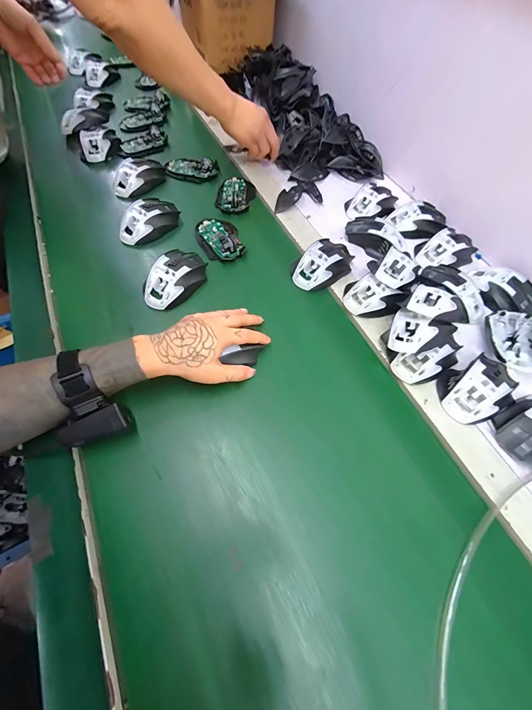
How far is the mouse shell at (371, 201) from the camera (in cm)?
57.7
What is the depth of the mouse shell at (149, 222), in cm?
52.8
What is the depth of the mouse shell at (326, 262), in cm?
49.2
